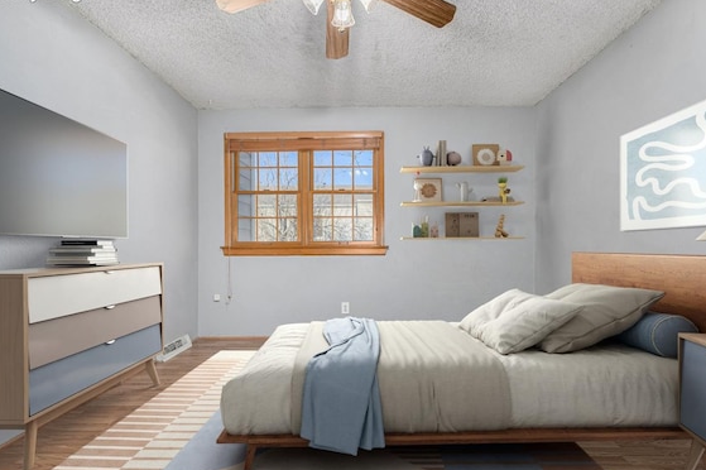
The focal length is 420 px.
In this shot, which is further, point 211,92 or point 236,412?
point 211,92

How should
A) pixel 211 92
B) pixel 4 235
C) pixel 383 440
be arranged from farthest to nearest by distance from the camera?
pixel 211 92
pixel 4 235
pixel 383 440

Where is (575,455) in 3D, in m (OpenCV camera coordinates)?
(1.08, 1.07, 2.00)

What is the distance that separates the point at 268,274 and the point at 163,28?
2559 millimetres

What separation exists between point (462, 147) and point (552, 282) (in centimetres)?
171

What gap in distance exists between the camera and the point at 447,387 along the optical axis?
1823 mm

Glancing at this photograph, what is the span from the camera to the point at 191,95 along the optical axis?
444 centimetres

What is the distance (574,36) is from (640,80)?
59cm

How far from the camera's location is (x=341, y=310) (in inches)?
184

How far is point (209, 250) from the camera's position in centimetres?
480

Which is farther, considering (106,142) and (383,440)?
(106,142)

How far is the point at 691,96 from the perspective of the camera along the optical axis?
7.97 ft

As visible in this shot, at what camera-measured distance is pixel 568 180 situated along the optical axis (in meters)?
3.91

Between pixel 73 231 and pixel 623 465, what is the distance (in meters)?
3.22

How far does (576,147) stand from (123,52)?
3.88 meters

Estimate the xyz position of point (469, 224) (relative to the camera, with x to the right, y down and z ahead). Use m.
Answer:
(1.26, -0.11, 4.57)

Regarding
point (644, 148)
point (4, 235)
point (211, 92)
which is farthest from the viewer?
point (211, 92)

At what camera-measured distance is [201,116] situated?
4851mm

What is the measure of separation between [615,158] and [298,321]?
335 cm

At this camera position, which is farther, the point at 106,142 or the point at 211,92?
the point at 211,92

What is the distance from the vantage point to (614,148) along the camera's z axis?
318 centimetres

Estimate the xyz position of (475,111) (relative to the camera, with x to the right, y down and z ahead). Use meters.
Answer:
(1.35, -1.35, 4.67)

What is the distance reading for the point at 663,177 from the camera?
2.63 m
